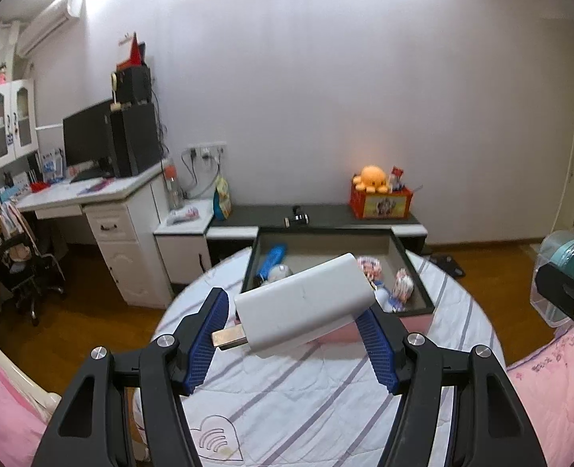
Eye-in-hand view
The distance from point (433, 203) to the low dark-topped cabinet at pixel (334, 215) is 0.78 meters.
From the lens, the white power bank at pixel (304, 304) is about 0.08 meters away.
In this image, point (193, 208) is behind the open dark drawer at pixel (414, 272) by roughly 0.95 meters.
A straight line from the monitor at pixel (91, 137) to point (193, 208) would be 0.86 meters long.
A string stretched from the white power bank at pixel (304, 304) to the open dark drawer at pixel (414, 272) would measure 0.35 meters.
